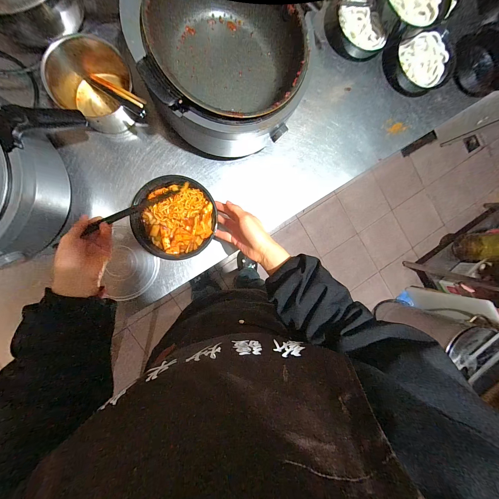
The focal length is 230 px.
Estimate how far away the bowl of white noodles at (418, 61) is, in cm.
60.4
